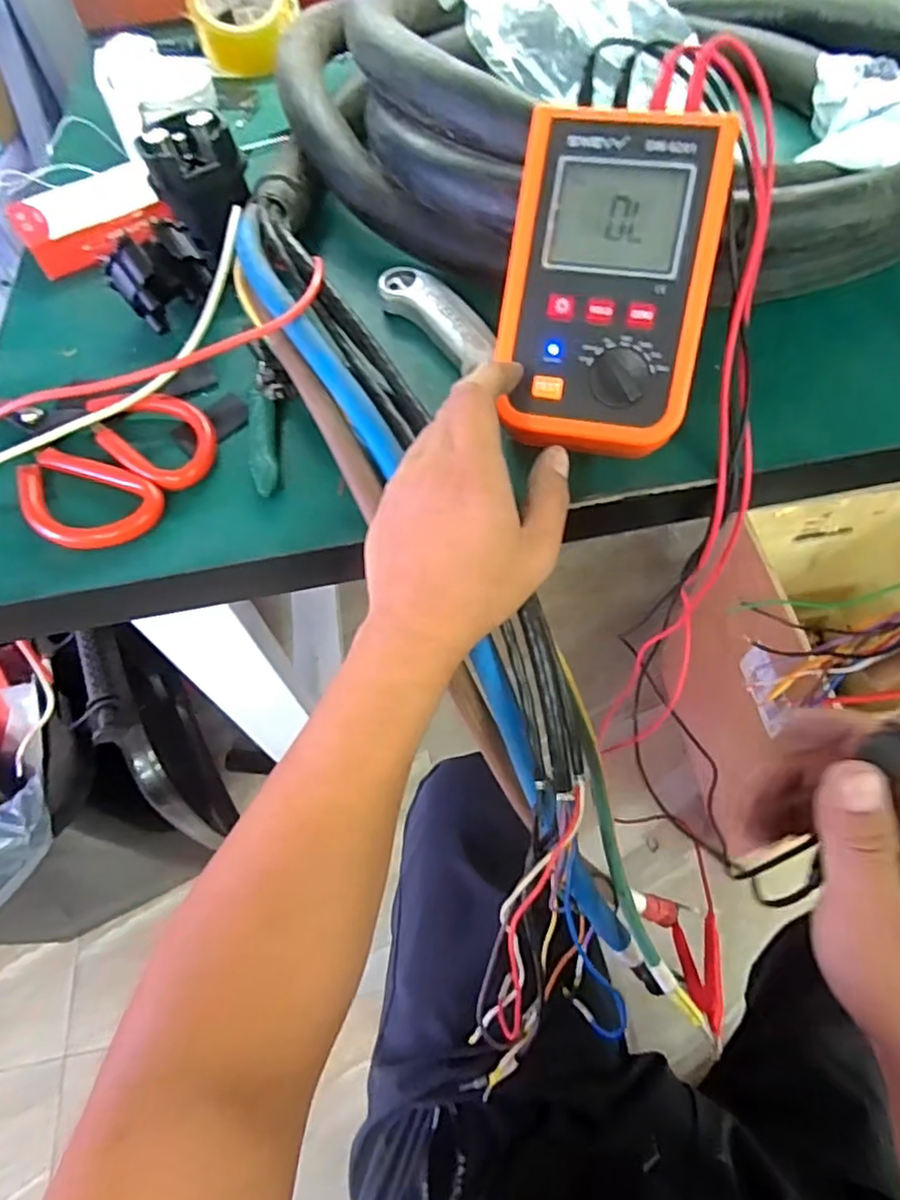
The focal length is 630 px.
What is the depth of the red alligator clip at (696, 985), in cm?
43.6
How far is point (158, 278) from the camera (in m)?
0.41
